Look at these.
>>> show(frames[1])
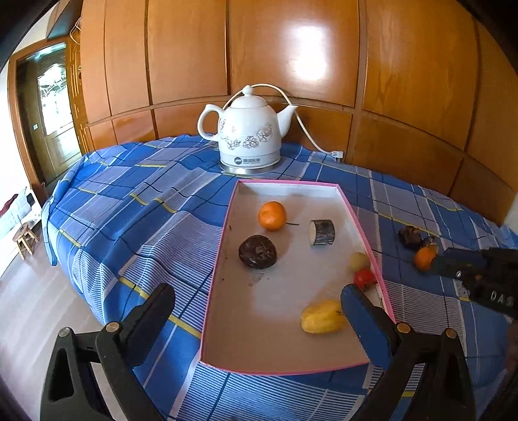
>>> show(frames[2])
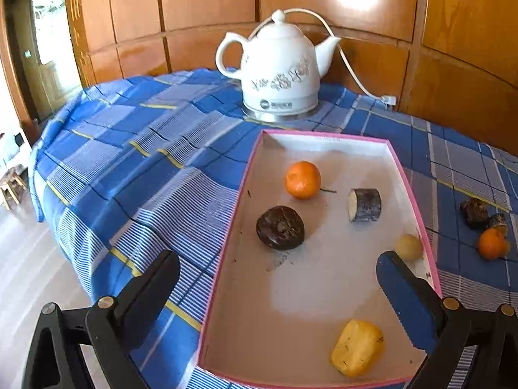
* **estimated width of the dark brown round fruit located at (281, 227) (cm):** 4.3
